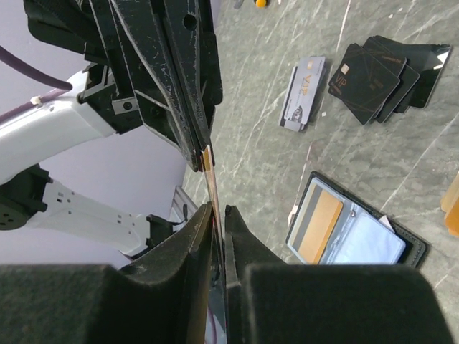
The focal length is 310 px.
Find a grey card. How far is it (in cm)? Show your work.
Pixel: (303, 93)
Opposite edges: (292, 130), (313, 56)
Span in pixels = sqrt((313 - 292)**2 + (130 - 56)**2) = 77 px
Physical span ~ 9.9 cm
Distance = focal length * physical span / span in pixels = 310 * 9.9 / 77 = 39.9 cm
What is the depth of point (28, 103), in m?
0.334
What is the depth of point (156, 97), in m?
0.190
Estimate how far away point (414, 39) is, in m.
0.286
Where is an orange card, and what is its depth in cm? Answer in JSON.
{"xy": [320, 222], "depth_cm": 34.7}
